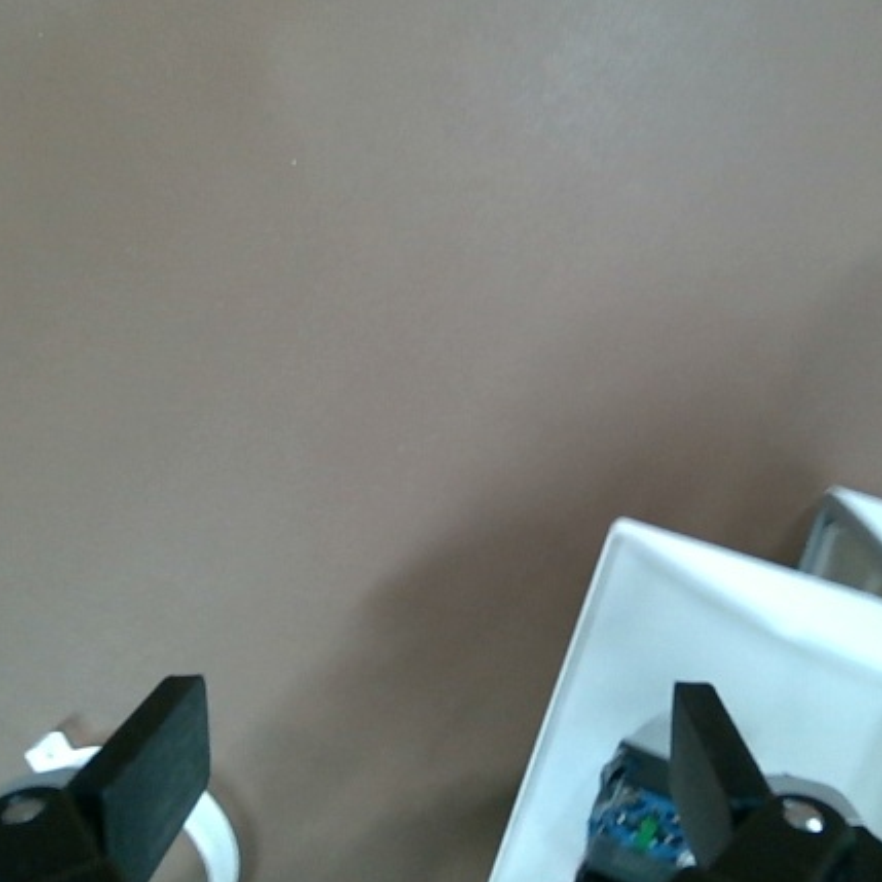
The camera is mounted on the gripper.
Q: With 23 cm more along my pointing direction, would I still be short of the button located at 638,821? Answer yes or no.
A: No.
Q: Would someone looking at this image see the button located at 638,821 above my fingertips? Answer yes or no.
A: No.
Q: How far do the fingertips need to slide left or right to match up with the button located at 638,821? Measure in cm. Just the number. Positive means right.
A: 6.3
